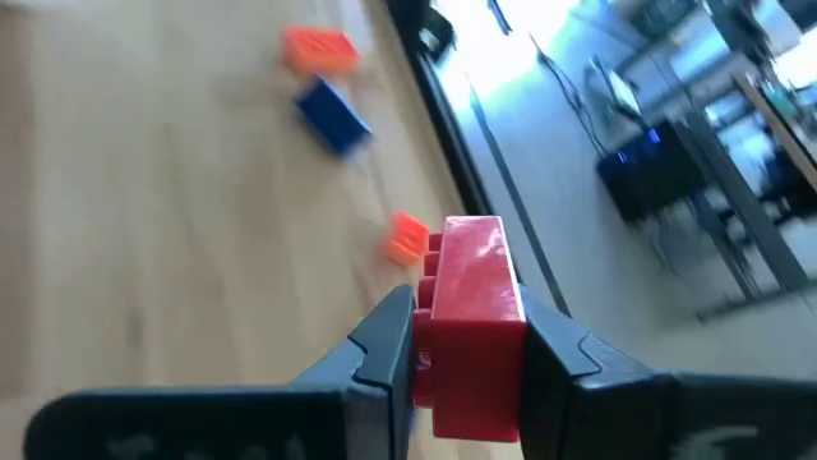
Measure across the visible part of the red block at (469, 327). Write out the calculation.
Physical size ≈ 2.2 cm
Opposite edges: (413, 324), (525, 330)
Size in the image = √((525 - 413)² + (330 - 324)²) = 112 px
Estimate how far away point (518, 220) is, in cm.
199.5
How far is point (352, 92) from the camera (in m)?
0.412
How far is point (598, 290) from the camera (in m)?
2.122
